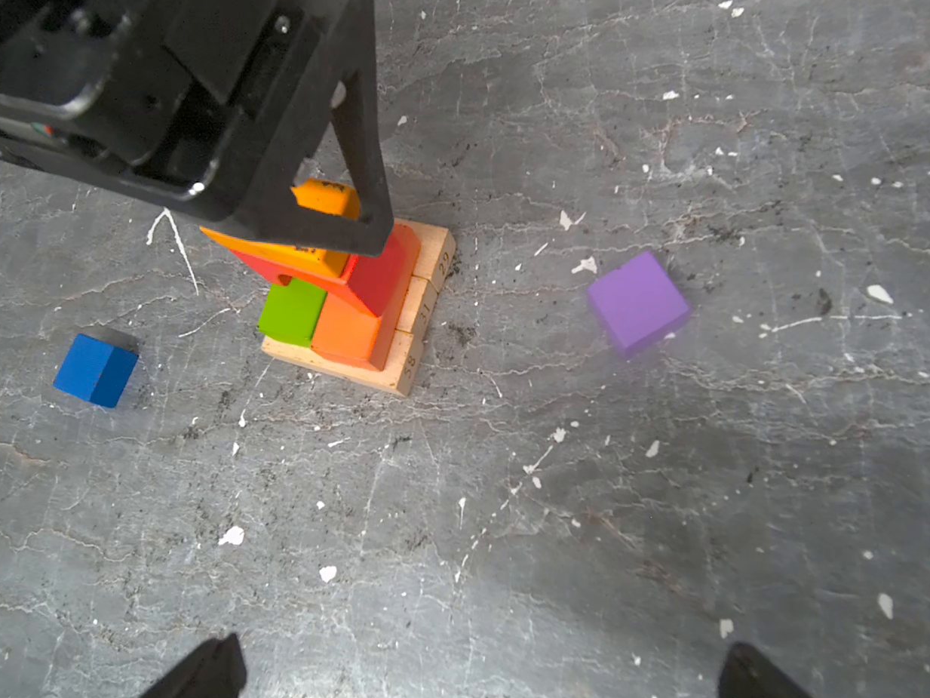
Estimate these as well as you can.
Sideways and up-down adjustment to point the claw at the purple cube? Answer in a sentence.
That's 6.5 cm right and 2.2 cm up.
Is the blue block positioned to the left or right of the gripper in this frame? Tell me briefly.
Left, judging by the image.
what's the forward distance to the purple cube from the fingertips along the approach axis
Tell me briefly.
Estimated 12.9 cm.
